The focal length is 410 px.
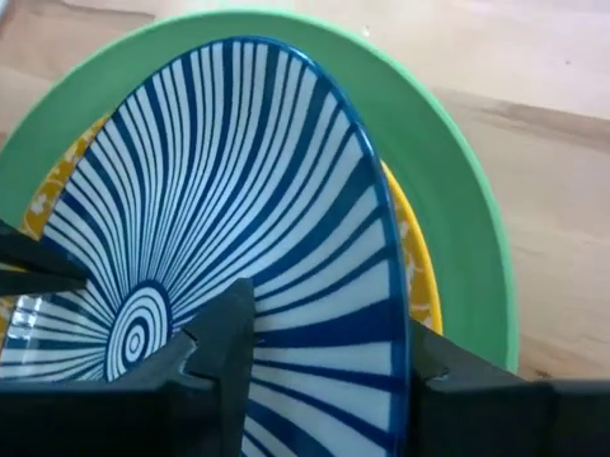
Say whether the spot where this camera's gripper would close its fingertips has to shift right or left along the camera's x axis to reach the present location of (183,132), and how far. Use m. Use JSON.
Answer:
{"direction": "left", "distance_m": 0.040}

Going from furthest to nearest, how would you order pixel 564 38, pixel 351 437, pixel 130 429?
pixel 564 38 → pixel 351 437 → pixel 130 429

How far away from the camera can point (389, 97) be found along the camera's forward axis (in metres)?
0.161

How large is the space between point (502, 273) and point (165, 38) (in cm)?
17.1

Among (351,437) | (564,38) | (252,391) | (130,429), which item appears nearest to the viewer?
(130,429)

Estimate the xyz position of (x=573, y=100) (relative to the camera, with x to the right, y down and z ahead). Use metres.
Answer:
(0.101, -0.048, 0.164)

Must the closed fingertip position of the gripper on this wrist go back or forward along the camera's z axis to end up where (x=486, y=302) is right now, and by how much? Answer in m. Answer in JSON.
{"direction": "forward", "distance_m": 0.026}

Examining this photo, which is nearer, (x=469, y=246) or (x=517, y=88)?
(x=469, y=246)

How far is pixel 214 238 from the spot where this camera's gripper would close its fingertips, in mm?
34

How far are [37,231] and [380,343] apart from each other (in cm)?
17.9

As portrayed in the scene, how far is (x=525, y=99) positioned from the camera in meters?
0.169

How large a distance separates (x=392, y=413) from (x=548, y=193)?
12.4 cm

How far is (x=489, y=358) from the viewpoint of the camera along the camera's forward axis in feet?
0.430

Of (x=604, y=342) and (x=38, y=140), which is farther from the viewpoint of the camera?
(x=38, y=140)

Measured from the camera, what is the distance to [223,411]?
0.201 feet

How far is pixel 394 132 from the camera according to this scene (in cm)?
16.0

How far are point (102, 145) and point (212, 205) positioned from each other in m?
0.069

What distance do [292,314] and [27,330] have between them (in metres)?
0.138

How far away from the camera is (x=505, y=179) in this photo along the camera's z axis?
0.540 ft

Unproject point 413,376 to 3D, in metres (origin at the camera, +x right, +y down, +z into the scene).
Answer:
(0.016, 0.022, 0.063)

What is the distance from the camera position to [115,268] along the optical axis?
15.5 centimetres

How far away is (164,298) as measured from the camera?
137 millimetres

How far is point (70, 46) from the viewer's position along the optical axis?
0.251 metres

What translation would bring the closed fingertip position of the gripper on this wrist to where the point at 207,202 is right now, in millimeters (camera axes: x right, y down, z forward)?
(-30, -26, 17)

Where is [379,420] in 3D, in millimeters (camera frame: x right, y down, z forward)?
(13, 34, 75)

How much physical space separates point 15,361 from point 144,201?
9.1 centimetres
